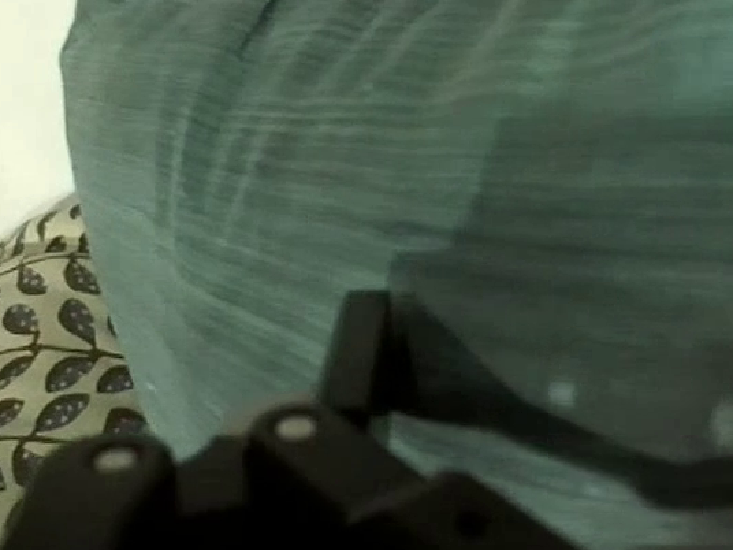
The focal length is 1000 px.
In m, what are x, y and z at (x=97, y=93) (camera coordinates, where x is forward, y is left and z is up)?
(0.335, 0.087, 0.059)

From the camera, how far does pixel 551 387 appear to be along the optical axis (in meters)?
0.13

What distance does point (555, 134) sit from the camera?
134 mm

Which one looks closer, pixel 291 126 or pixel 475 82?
pixel 475 82

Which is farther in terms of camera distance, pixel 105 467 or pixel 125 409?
pixel 125 409

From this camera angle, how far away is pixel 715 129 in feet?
0.37

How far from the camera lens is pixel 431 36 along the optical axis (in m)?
0.18

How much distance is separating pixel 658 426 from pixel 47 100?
38.9 cm

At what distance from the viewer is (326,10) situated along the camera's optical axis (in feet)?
0.78

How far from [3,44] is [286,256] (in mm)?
303

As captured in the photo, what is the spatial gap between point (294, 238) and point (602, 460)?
0.277 ft

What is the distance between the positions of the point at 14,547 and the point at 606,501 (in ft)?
0.23

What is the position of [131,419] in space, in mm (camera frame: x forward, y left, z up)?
(386, 86, -53)

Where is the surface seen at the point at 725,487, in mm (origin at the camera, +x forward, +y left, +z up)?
(121, -44, -26)

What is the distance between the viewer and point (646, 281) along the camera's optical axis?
121mm

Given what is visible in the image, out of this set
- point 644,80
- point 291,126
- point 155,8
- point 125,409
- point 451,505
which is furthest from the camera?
point 125,409

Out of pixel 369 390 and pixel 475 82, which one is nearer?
pixel 369 390

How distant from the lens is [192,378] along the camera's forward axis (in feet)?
0.81

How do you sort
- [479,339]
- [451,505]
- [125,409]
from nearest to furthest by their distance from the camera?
[451,505], [479,339], [125,409]

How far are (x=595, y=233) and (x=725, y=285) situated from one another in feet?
0.06

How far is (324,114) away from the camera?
0.20m

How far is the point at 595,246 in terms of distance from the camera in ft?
0.42
